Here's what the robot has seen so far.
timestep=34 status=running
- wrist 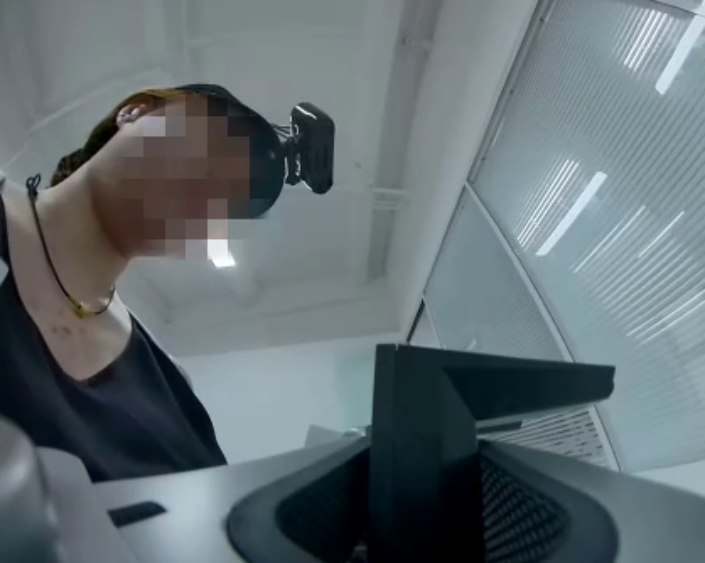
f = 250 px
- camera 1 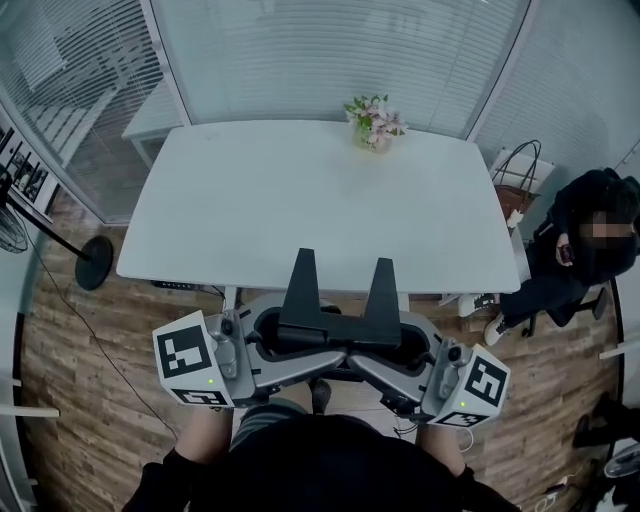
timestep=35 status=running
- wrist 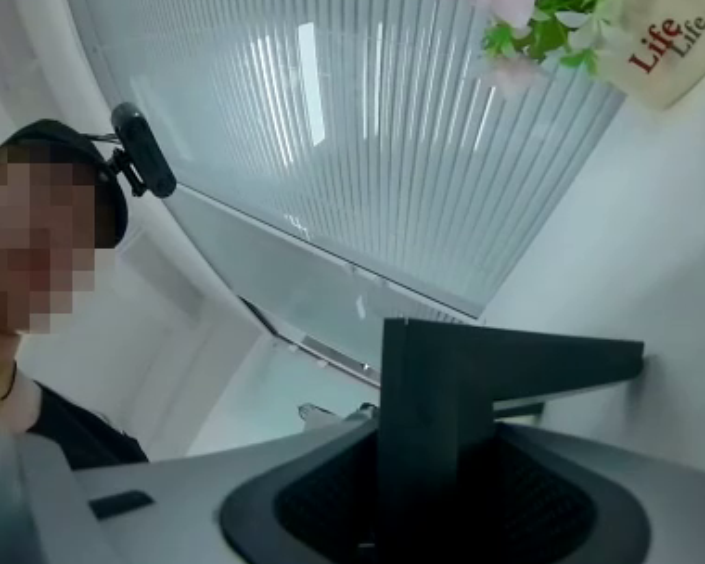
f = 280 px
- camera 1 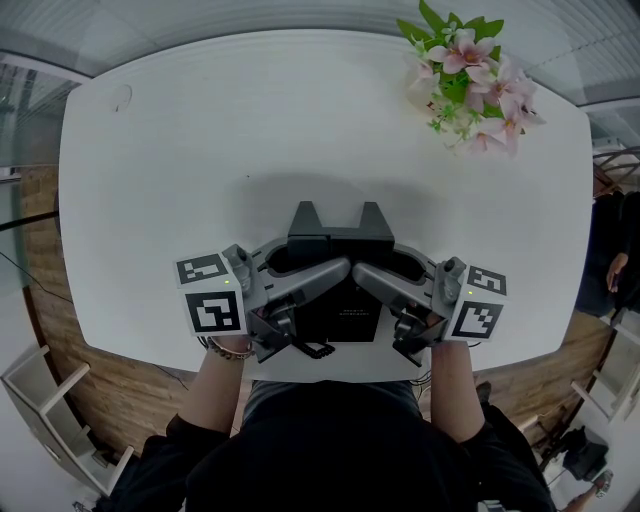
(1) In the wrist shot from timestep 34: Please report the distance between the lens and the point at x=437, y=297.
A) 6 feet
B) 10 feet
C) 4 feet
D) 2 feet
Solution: A
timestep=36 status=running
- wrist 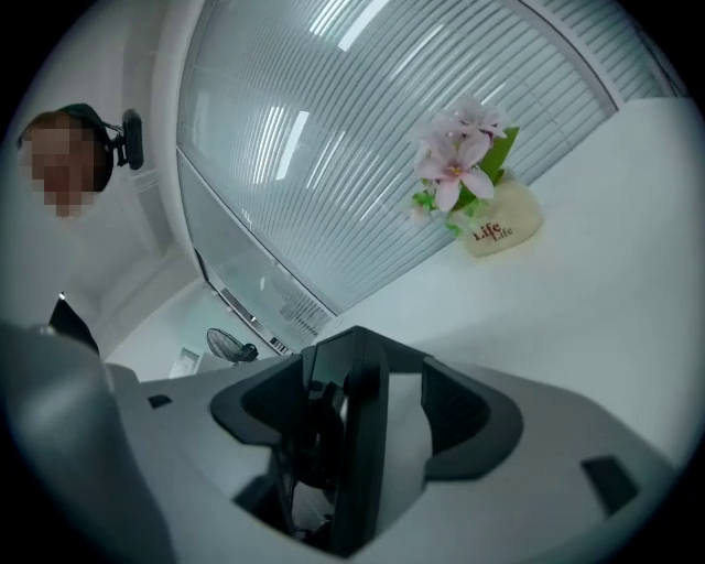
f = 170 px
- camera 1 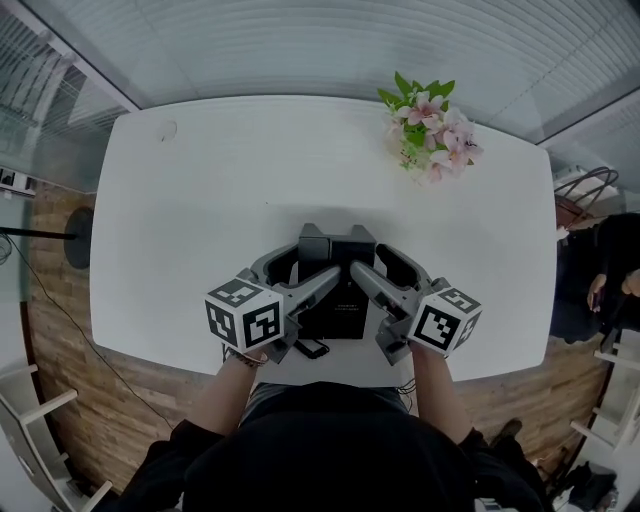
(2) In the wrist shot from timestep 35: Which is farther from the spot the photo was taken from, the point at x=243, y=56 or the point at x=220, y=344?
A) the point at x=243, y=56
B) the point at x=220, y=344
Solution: B
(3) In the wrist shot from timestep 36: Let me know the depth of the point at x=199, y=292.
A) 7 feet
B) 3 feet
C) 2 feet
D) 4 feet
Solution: A
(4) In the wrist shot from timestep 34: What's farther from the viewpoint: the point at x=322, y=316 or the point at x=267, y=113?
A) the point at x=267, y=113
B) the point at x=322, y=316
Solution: B
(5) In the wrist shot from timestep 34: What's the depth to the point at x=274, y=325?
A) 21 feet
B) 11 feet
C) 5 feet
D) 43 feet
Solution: B
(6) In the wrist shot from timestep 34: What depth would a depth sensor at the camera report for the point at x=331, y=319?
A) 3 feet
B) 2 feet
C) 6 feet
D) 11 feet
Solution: D
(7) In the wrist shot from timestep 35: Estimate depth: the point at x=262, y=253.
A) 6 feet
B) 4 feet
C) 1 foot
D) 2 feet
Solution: B
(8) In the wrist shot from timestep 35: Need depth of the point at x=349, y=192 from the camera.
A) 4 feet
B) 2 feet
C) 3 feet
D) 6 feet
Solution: B
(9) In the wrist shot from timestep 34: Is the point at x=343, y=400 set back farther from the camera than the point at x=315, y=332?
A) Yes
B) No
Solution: B
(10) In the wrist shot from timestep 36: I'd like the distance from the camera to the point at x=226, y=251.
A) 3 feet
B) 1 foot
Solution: A
